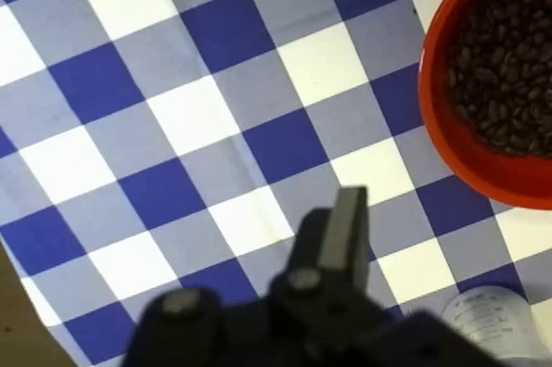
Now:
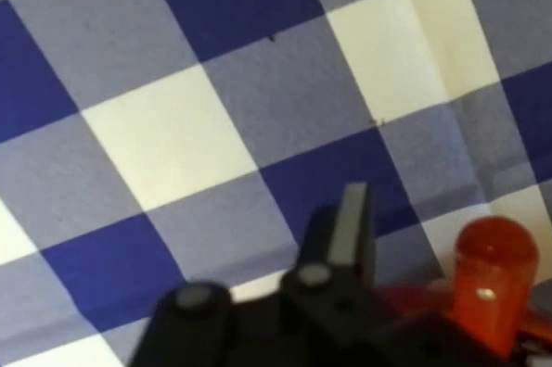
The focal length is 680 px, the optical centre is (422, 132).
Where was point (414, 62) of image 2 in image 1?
out of view
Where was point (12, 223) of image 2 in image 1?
out of view
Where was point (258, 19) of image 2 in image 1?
out of view
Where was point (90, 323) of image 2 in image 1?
[340, 15]
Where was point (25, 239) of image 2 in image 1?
out of view
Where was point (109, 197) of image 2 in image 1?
out of view
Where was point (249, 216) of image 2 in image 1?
out of view
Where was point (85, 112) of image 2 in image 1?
out of view
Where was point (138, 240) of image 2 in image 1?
out of view
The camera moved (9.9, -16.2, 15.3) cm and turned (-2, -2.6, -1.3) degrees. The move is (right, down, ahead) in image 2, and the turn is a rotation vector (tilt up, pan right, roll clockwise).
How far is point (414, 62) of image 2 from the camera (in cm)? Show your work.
In image 1: out of view, so can't triangulate
Depth by eye ≈ 22.3 cm
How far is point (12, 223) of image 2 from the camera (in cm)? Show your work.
In image 1: out of view, so can't triangulate
Depth by eye ≈ 24.4 cm
